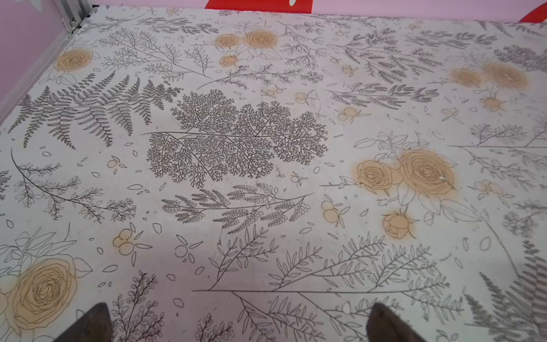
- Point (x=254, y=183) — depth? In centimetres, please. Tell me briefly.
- The distance from the camera to point (x=254, y=183) is 19.2 cm.
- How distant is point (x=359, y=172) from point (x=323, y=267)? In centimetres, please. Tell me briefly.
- distance from point (x=323, y=267) to point (x=359, y=172) is roughly 7.5 cm
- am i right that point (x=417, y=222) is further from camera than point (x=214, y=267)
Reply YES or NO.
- YES
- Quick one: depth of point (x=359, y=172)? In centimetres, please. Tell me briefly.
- Point (x=359, y=172) is at a depth of 20.5 cm.
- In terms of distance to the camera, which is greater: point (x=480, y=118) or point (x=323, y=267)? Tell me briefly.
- Comparing point (x=480, y=118) with point (x=323, y=267), the object at greater depth is point (x=480, y=118).
